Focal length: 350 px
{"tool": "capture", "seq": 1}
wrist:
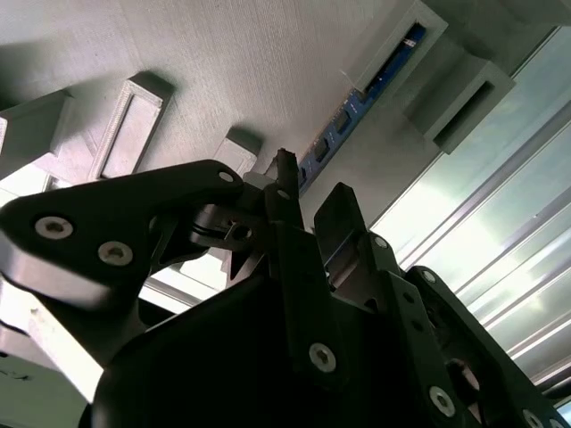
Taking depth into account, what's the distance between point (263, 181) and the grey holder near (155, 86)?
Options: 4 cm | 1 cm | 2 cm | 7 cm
7 cm
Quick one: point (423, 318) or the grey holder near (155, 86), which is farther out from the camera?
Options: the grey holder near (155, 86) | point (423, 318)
the grey holder near (155, 86)
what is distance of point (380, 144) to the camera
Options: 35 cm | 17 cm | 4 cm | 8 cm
17 cm
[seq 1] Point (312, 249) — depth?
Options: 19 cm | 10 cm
10 cm
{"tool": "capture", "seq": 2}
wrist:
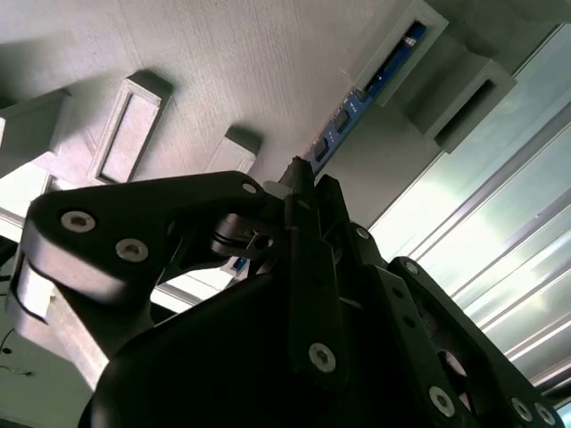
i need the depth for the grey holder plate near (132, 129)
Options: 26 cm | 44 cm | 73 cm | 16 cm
16 cm
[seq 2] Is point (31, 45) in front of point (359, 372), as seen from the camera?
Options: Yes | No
No
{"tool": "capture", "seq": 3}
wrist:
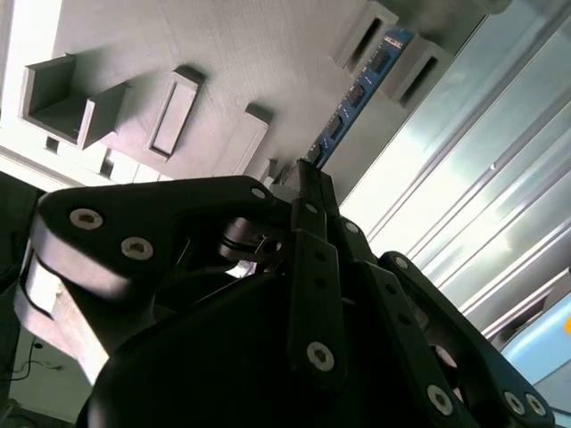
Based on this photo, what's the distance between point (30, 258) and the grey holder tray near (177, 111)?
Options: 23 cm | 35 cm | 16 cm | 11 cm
16 cm
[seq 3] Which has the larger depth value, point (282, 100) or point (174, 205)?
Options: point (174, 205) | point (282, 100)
point (282, 100)
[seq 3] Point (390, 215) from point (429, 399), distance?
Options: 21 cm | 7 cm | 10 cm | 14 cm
21 cm
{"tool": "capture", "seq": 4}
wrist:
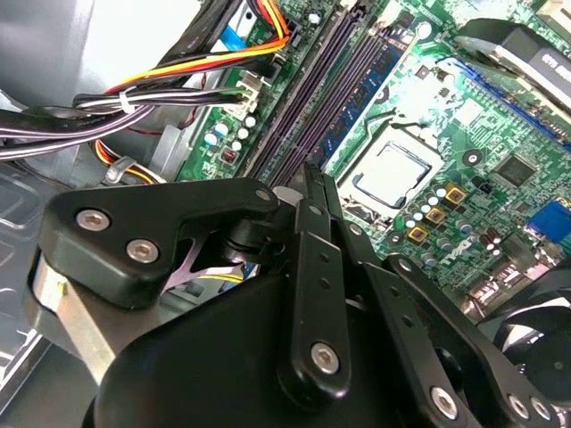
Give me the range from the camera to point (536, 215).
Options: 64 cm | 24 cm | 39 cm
24 cm
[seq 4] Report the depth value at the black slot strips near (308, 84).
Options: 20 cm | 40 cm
20 cm
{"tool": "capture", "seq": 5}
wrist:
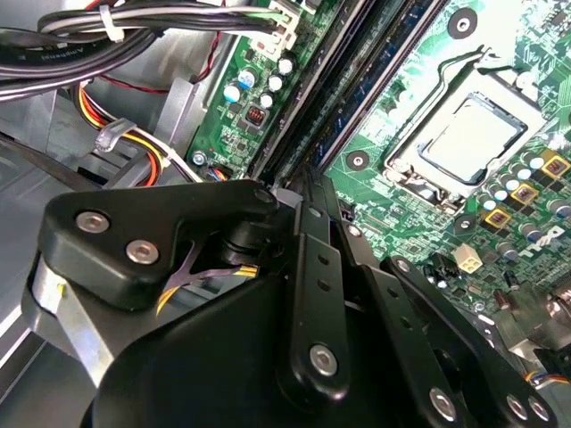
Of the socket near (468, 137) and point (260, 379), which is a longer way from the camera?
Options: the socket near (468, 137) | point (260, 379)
the socket near (468, 137)
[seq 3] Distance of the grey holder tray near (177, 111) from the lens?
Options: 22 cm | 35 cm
22 cm
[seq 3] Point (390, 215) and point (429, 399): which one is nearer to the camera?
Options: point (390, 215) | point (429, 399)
point (429, 399)
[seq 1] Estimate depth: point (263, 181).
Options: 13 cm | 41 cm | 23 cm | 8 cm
13 cm
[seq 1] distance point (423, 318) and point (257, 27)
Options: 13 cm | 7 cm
13 cm
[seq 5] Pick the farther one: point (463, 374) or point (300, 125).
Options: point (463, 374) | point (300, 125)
point (300, 125)
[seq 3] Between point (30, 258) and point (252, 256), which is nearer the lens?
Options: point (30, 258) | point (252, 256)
point (30, 258)
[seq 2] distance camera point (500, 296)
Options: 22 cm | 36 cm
22 cm
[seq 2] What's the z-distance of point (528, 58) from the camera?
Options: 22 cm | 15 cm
15 cm
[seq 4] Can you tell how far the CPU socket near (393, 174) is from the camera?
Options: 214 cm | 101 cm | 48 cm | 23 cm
23 cm
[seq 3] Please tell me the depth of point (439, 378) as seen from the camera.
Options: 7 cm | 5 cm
7 cm
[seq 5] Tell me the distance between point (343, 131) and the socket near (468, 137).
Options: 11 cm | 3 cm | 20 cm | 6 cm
6 cm
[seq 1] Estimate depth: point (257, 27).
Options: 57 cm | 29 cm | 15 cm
15 cm
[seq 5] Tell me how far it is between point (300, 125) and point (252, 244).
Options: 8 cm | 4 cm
8 cm
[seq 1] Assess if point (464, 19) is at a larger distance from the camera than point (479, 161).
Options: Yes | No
No
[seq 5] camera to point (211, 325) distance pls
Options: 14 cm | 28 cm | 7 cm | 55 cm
7 cm
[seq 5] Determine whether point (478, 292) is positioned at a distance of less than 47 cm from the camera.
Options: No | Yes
Yes
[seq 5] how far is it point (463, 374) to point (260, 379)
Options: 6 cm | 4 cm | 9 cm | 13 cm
6 cm
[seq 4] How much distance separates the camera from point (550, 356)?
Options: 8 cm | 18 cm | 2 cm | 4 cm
18 cm
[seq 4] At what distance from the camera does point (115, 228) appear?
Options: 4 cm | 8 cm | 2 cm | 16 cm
8 cm
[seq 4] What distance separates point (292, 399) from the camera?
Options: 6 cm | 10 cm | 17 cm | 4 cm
6 cm
